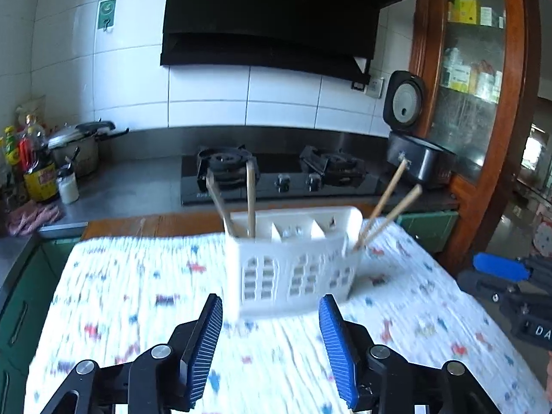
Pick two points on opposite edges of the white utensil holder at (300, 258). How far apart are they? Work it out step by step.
Physical size ≈ 15.3 cm
Edge pixels: (290, 210), (295, 314)
Apparent size = √((295 − 290)² + (314 − 210)²) = 104 px
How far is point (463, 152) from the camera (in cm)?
98.2
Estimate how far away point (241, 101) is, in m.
1.01
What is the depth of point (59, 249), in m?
0.56
